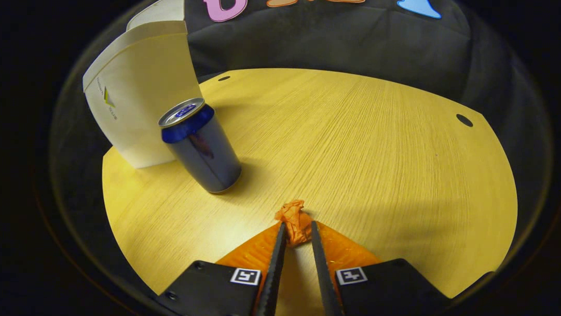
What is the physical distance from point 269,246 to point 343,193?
0.102m

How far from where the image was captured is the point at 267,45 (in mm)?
535

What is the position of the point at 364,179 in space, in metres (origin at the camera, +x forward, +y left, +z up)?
(0.172, -0.093, -0.025)

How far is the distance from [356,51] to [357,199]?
1.773 ft

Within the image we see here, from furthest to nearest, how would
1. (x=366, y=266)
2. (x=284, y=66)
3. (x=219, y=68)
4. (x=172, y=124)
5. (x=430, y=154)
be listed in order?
(x=219, y=68), (x=284, y=66), (x=430, y=154), (x=172, y=124), (x=366, y=266)

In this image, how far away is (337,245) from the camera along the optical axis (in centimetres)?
9.4

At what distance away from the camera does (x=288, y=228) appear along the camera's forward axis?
5.25 inches

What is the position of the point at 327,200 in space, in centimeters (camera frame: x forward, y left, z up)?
(16.2, -4.7, -4.8)

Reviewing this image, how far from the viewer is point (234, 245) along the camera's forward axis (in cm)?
14.1

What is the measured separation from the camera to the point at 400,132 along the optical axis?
222 millimetres

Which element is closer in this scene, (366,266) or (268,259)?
(366,266)

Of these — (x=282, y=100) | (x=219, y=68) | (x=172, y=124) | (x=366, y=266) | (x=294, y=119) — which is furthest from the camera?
(x=219, y=68)

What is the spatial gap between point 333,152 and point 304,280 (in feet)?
0.558

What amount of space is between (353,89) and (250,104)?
0.246 meters

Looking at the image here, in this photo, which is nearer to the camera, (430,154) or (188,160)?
(188,160)

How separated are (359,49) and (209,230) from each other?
63.5 centimetres

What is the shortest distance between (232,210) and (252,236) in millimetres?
41

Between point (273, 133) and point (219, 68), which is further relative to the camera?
point (219, 68)

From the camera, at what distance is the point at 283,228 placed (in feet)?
0.410

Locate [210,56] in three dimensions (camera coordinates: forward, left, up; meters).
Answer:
(0.622, 0.340, 0.541)

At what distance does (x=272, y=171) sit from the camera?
203 mm

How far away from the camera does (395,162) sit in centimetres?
18.1

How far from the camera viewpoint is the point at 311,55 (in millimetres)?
503
